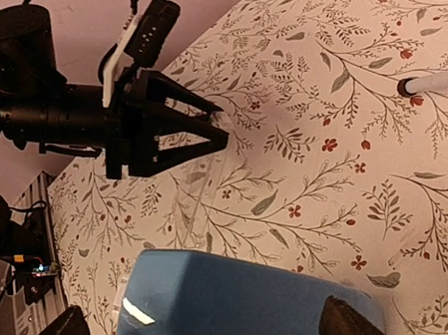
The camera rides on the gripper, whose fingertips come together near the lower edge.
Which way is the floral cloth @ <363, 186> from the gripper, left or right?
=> Hmm, right.
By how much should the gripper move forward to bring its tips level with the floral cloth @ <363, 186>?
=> 7.2in along the approach axis.
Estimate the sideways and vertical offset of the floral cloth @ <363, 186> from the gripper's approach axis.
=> Go 5.8in right and 2.6in down.
